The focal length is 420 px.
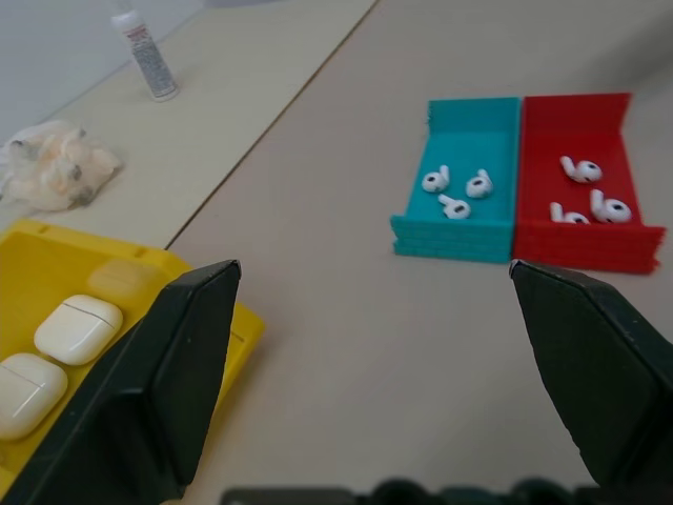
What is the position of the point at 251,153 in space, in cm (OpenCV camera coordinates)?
(-7.8, -9.8, 38.8)

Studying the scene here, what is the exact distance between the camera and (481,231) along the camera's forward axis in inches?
9.22

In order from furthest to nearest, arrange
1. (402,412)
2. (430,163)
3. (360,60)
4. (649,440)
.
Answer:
(360,60) → (430,163) → (402,412) → (649,440)

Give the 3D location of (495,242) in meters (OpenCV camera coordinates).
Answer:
(0.092, -0.009, 0.236)

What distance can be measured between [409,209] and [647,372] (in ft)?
0.769

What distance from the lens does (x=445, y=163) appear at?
316mm

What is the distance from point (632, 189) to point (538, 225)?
0.311 ft

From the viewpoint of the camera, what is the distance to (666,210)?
0.806 ft

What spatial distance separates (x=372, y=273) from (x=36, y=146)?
0.329 m

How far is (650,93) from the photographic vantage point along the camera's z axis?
32.8cm

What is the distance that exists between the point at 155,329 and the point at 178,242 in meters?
0.272

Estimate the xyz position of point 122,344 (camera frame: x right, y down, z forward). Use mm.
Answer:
(-34, 14, 67)

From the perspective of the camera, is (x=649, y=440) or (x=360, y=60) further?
(x=360, y=60)

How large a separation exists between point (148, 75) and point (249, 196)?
0.280 meters

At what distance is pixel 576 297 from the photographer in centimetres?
7.5

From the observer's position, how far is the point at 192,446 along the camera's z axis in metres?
0.071

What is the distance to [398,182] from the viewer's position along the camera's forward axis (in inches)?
12.33

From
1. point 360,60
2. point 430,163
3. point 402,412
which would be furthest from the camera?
point 360,60

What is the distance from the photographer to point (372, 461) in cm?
18.6

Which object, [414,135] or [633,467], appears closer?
[633,467]

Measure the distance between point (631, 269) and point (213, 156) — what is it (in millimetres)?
345

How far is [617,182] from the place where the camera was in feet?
0.879
